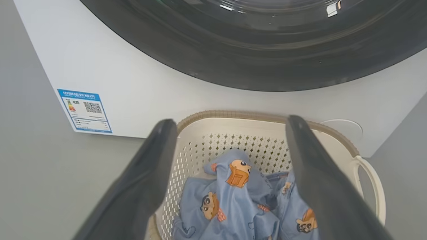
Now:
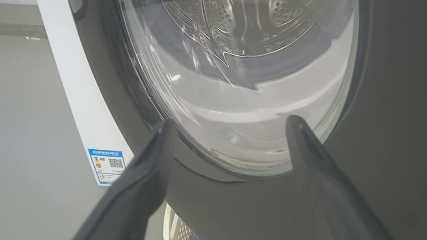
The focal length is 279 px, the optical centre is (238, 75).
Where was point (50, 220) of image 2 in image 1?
[18, 167]
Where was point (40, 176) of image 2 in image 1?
[8, 116]
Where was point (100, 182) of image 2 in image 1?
[76, 128]
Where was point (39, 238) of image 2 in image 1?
[4, 187]
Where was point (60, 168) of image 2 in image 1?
[31, 109]
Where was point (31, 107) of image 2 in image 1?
out of view
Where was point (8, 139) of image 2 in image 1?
out of view
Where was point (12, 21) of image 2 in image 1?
out of view
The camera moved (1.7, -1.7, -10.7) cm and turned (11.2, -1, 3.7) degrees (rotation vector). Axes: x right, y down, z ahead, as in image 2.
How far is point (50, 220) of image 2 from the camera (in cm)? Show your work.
In image 1: (18, 167)
Lens distortion: too large to triangulate
Depth by eye: about 52.9 cm
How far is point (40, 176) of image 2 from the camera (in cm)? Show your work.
In image 1: (8, 116)
Lens distortion: too large to triangulate
Depth by eye: about 61.1 cm
